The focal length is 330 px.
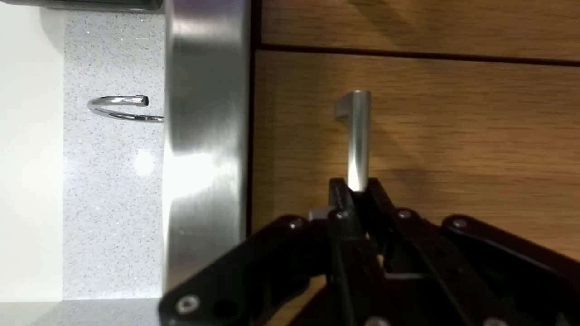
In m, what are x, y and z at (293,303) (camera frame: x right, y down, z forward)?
(0.000, 0.050, 0.120)

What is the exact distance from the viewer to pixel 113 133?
85.6 cm

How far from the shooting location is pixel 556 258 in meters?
0.101

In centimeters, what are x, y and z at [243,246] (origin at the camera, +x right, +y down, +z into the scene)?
(-1.6, 2.6, 10.7)

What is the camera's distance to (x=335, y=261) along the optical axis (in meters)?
0.095

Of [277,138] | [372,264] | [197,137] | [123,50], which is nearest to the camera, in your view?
[372,264]

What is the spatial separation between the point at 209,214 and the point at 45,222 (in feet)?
3.052

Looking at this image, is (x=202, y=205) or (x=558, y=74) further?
(x=558, y=74)

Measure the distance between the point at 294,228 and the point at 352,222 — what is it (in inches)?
0.88

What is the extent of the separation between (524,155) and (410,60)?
91 mm

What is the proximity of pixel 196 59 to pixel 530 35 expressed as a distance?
19.2cm

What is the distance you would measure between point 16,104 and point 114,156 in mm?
257

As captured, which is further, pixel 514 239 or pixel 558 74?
pixel 558 74

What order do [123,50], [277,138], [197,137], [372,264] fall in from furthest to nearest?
[123,50] > [277,138] > [197,137] > [372,264]

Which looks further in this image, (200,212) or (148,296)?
(148,296)

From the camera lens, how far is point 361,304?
0.075 m

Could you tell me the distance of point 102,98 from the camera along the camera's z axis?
64.3 cm

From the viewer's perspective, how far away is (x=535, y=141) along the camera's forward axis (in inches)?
7.91

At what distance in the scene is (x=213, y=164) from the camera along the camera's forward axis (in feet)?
0.495

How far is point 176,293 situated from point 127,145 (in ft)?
2.877

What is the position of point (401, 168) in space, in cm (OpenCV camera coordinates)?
(6.3, 0.2, 19.4)

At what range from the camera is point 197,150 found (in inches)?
5.90

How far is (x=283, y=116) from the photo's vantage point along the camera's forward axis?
7.09 inches
